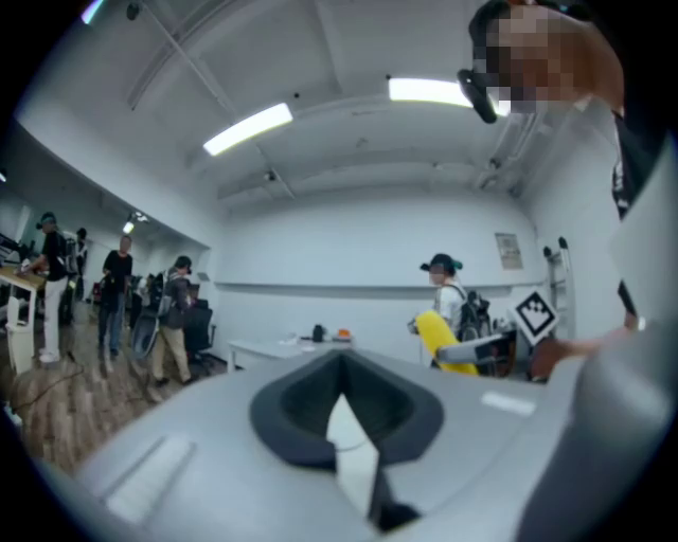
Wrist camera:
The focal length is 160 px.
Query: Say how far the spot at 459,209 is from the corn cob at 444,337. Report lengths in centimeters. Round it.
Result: That's roughly 256 centimeters.
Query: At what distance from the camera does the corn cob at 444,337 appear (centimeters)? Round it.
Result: It's 22 centimeters away.
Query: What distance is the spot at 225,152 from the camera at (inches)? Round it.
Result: I'd estimate 73 inches.
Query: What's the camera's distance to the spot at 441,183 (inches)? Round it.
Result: Close to 83 inches.
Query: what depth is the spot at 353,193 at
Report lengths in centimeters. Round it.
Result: I'd say 240 centimeters.
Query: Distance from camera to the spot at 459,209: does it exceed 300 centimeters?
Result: No.
